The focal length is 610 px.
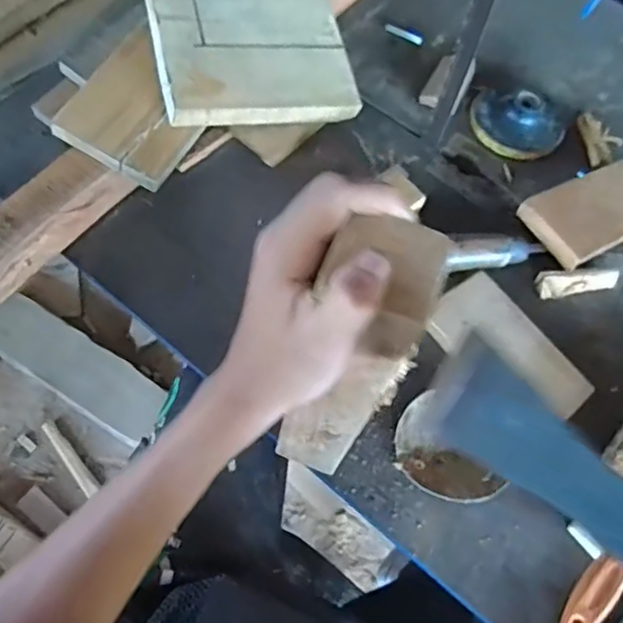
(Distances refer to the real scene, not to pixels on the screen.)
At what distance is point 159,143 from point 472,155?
0.302 metres

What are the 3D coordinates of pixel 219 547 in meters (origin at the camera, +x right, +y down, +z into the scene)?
(-0.072, 0.185, 0.464)

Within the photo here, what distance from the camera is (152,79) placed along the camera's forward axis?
1.785 feet

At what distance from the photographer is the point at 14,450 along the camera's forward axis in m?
1.147

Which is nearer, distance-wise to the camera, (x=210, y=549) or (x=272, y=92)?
(x=210, y=549)

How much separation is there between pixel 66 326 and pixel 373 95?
86.8cm

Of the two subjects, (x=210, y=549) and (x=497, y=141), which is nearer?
(x=210, y=549)

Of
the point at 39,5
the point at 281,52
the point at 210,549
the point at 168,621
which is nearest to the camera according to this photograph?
the point at 168,621

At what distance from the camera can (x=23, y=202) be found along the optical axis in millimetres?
501

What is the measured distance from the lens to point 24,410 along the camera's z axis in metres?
1.171

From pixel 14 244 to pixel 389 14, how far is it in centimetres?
46.7

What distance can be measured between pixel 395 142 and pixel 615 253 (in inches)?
8.89

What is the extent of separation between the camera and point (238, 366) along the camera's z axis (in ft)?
0.904

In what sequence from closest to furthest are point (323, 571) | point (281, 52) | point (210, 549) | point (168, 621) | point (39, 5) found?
point (168, 621), point (210, 549), point (281, 52), point (323, 571), point (39, 5)

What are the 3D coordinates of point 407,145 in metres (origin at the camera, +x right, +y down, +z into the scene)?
(0.093, -0.161, 0.610)

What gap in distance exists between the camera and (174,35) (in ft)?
1.730

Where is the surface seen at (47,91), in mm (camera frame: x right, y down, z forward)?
(-251, -208, 571)

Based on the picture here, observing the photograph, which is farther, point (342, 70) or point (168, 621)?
point (342, 70)

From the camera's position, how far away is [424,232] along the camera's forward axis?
0.261 meters

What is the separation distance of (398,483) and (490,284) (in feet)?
0.615

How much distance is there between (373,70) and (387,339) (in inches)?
18.45

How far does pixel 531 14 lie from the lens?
70.3 centimetres

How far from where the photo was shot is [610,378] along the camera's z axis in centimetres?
52.2
